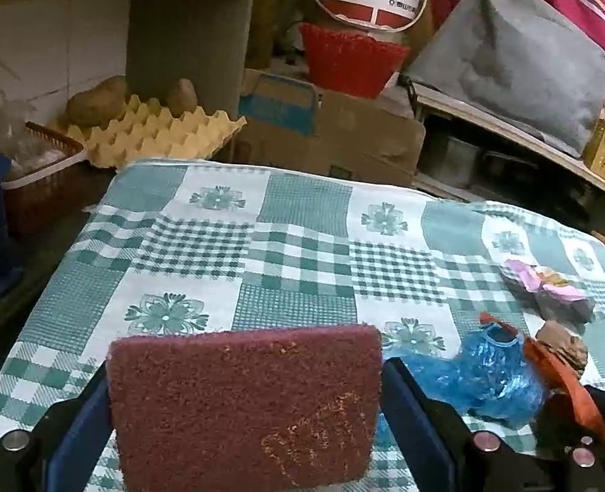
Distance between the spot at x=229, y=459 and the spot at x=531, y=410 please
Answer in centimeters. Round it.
19
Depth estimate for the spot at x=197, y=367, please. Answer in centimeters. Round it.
9
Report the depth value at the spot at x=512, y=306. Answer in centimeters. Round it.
30
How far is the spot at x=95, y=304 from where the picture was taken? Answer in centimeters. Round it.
21
